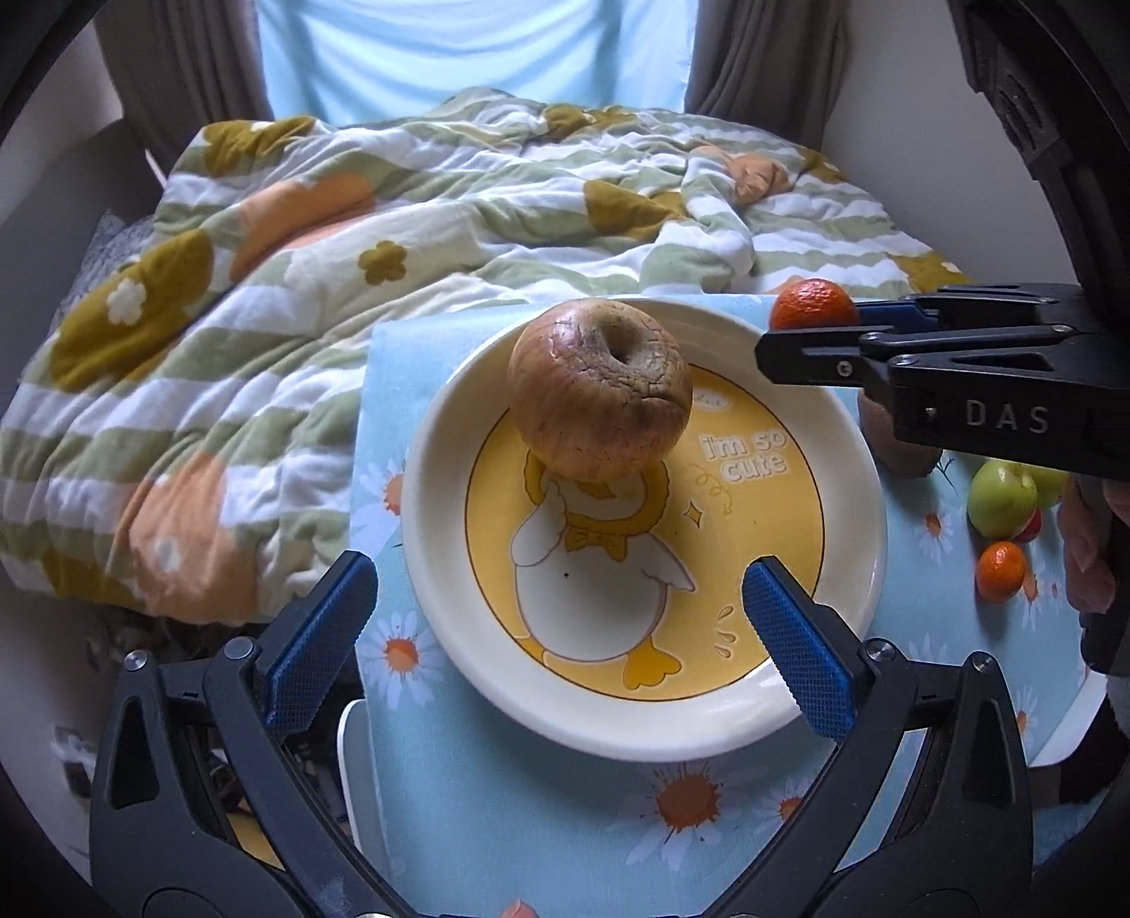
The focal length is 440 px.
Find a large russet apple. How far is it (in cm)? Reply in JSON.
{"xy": [598, 380], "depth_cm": 13.8}
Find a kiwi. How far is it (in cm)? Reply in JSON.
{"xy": [908, 460], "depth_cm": 18.0}
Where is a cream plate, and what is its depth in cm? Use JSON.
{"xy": [586, 606], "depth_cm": 15.9}
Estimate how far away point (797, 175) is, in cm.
76.6
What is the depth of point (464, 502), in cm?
17.5
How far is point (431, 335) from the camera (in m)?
0.241
